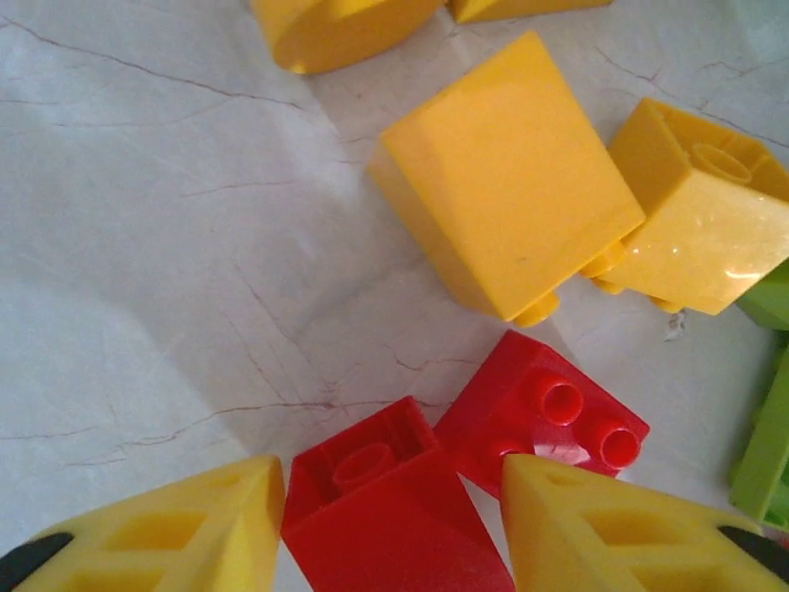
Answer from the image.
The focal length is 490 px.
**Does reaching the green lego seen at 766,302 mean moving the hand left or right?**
right

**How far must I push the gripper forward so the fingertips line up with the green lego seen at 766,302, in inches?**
roughly 1.3 inches

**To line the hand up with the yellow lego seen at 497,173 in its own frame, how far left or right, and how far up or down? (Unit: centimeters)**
right: 1.7 centimeters, up: 5.6 centimeters

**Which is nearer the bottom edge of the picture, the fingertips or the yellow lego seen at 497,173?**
the fingertips

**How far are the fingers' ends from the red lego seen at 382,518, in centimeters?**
roughly 1.3 centimeters

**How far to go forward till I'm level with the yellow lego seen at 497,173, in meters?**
roughly 0.013 meters

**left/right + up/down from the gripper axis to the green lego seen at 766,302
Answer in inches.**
right: 3.5 inches, up: 0.9 inches

